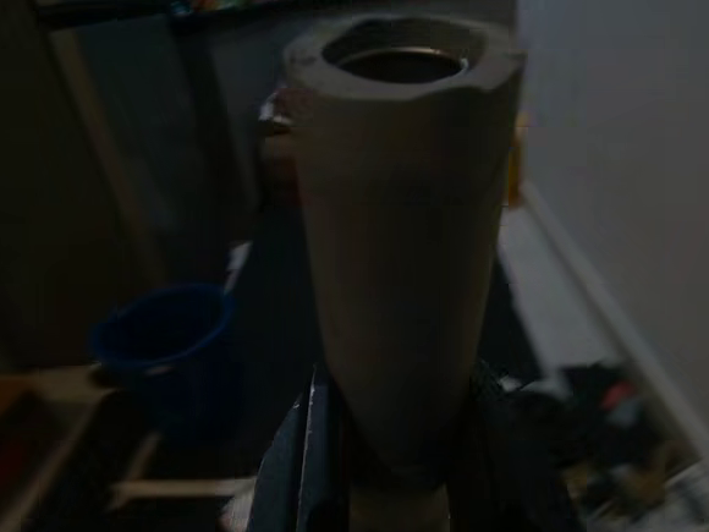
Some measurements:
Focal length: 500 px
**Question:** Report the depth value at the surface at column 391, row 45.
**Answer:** Somewhere near 2.6 in.

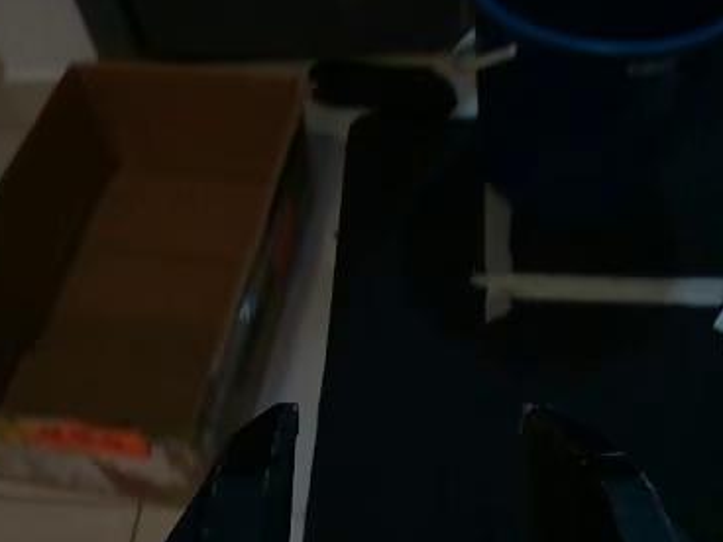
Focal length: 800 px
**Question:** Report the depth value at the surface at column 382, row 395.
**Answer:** Somewhere near 29.3 in.

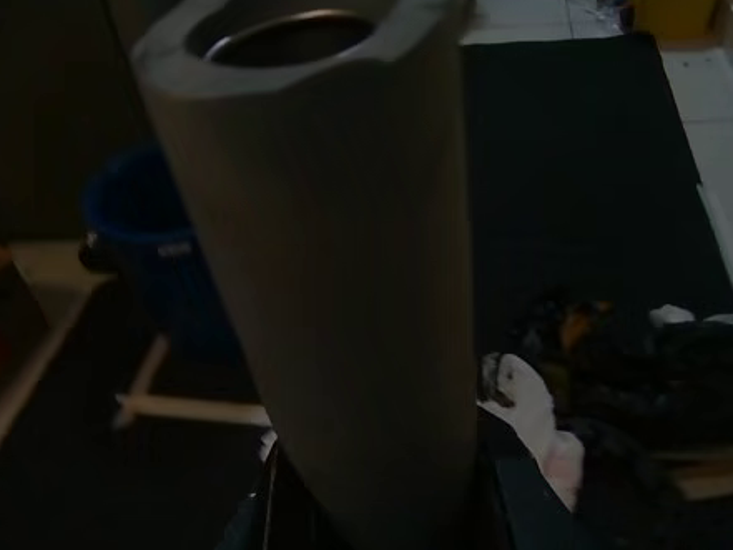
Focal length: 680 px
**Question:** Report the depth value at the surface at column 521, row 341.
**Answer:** Somewhere near 32.7 in.

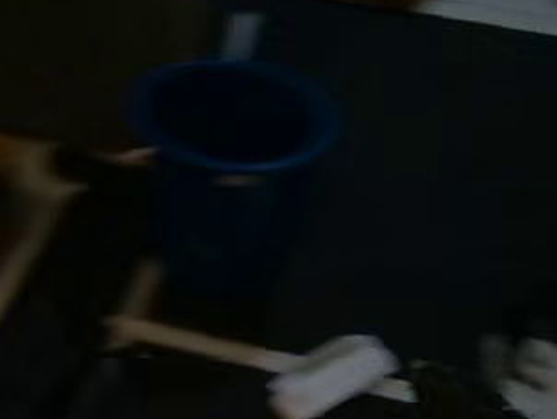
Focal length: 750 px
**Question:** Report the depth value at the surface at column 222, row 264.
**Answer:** Somewhere near 38.2 in.

